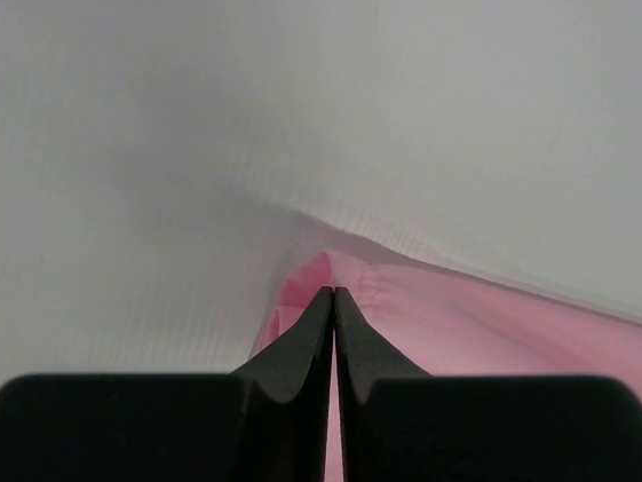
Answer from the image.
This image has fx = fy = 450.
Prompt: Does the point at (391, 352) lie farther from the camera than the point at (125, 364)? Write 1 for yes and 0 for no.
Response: 0

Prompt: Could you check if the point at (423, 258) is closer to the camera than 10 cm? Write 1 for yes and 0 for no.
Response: 0

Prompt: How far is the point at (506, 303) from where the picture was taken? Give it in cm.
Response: roughly 21.3 cm

